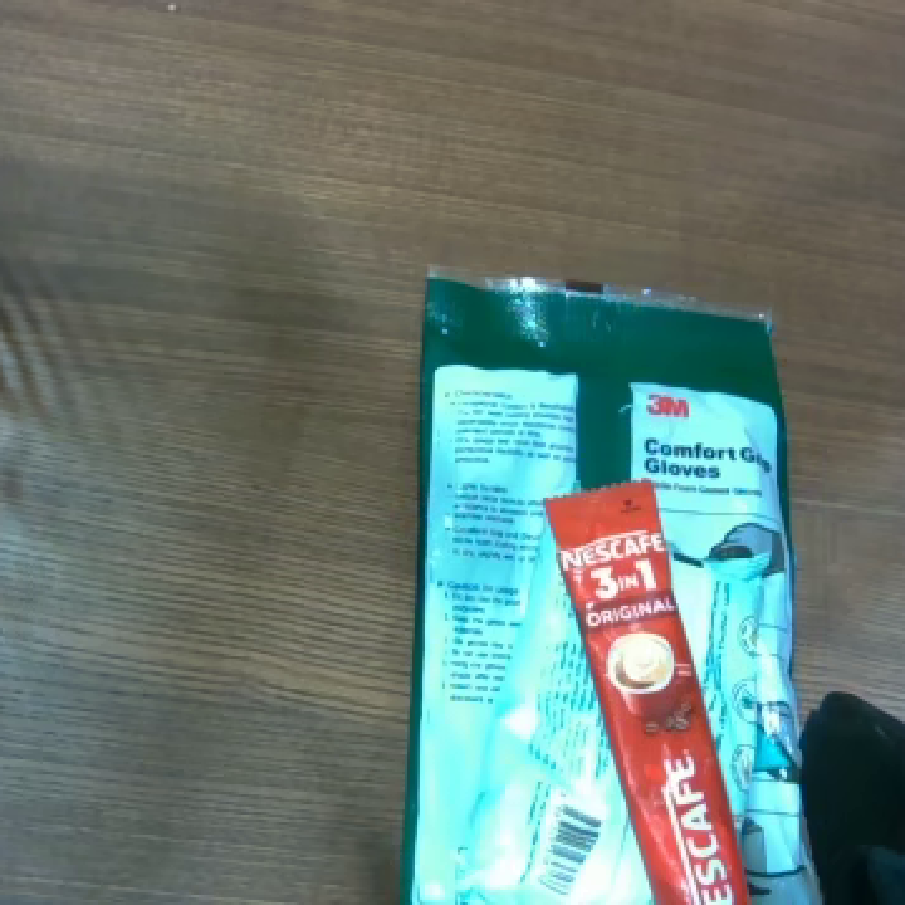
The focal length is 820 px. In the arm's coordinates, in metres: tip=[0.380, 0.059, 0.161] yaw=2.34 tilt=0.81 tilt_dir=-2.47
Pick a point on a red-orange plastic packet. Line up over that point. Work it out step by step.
Red-orange plastic packet: pixel (604, 519)
Going straight down, the gripper lands at: (328, 749)
Gap right in the picture ≈ 0.076 m
Gap up in the picture ≈ 0.064 m
Picture right, in the arm's axes = (cos(yaw), sin(yaw)) = (cos(2.34), sin(2.34)) = (-0.696, 0.718)
Picture up, in the arm's axes = (-sin(yaw), cos(yaw)) = (-0.718, -0.696)
Move = gap right · picture right + gap up · picture up = 0.076 · (-0.696, 0.718) + 0.064 · (-0.718, -0.696) = (-0.099, 0.010) m
Goal = tip + move = (0.380, 0.059) + (-0.099, 0.010) = (0.281, 0.069) m
Length of the move = √((-0.099)² + 0.010²) = 0.100 m
Lined up before the move (within 0.02 m)? 0.100 ≥ 0.02, so no
